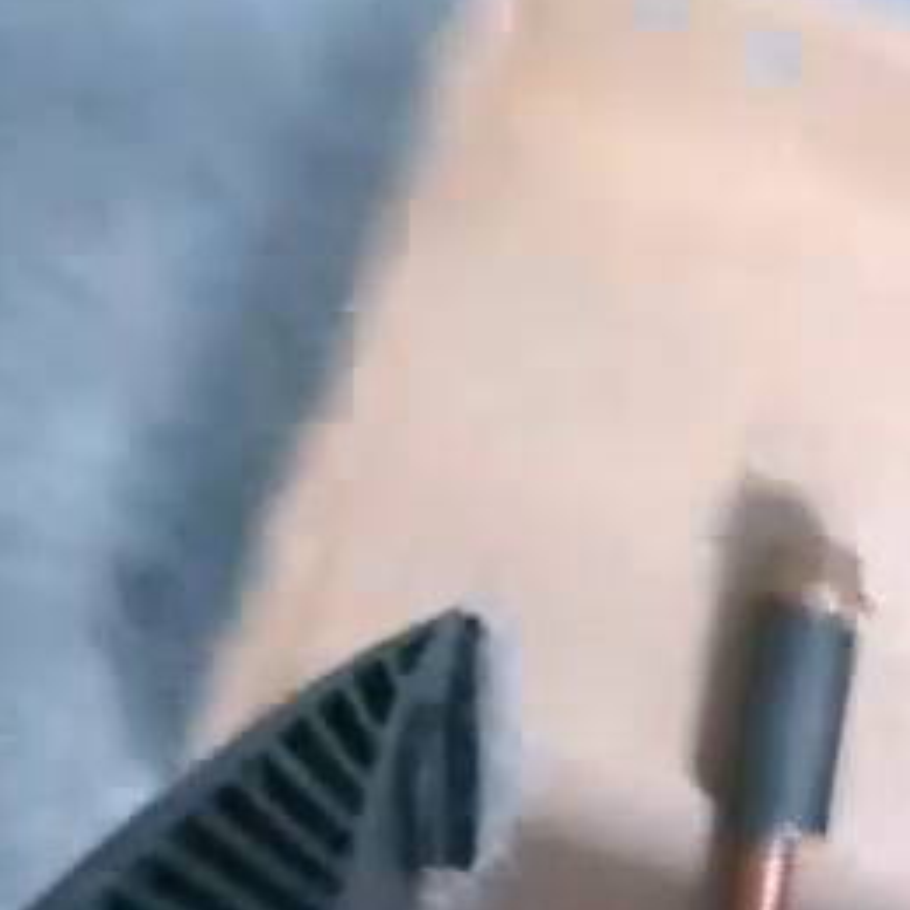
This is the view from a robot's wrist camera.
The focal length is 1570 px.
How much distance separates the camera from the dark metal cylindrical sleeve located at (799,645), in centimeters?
24.3 centimeters
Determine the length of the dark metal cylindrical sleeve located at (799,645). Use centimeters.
3.4 centimeters
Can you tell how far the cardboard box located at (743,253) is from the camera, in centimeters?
27.1 centimeters
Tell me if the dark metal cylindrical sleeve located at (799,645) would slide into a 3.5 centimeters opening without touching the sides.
yes
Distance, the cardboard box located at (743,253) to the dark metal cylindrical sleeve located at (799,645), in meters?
0.069 meters
